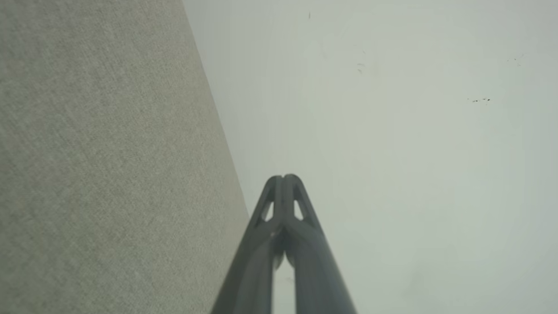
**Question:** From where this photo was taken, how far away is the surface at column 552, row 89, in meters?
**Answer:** 0.492 m

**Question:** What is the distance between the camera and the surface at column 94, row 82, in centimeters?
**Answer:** 26.0 cm

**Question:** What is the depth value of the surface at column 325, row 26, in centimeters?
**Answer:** 48.5 cm

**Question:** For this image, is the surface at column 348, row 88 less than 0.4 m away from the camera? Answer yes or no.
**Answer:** no

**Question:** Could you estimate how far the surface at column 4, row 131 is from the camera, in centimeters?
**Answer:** 18.2 cm

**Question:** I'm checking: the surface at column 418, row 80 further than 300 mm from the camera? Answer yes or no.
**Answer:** yes

